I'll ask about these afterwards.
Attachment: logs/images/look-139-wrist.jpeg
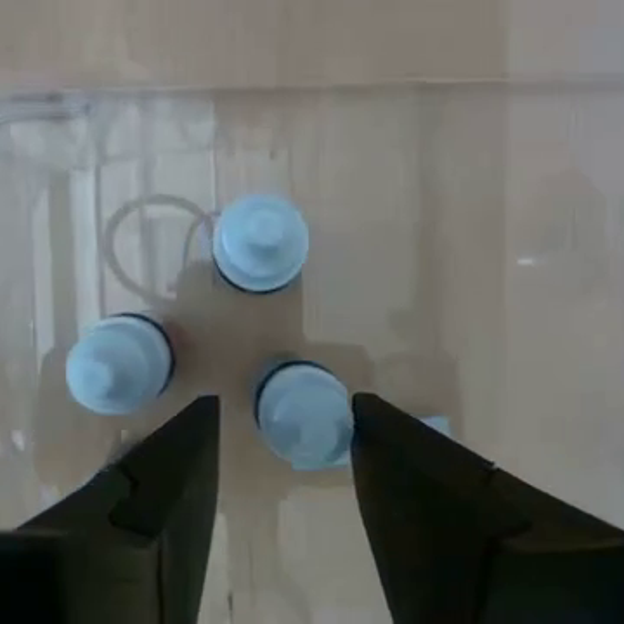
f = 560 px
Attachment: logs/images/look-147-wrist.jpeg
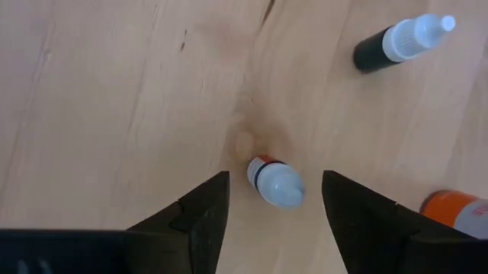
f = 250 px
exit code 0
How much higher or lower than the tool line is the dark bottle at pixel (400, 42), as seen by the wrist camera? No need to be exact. Viewed through the wrist-mounted camera, the dark bottle at pixel (400, 42) is displaced vertically from the gripper's boresight by 6 cm up.
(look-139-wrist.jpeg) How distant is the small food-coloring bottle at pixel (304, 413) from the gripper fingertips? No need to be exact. Distance from the fingertips to the small food-coloring bottle at pixel (304, 413): 1 cm.
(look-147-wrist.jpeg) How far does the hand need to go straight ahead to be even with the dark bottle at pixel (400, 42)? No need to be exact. The along-axis distance from the fingertips to the dark bottle at pixel (400, 42) works out to 2 cm.
